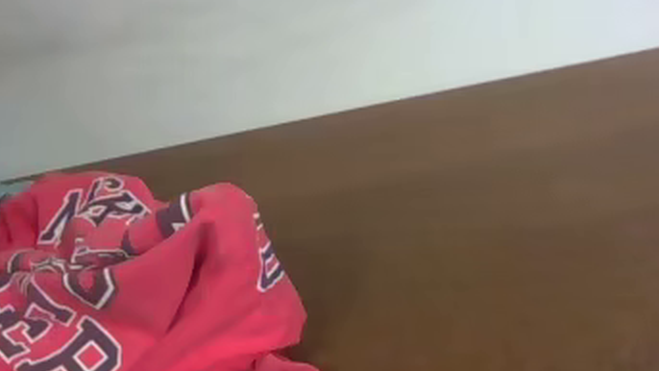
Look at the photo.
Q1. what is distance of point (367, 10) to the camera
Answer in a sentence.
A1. It's about 590 mm away.

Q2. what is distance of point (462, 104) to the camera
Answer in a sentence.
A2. It's about 600 mm away.

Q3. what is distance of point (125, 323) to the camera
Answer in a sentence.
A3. It's about 291 mm away.

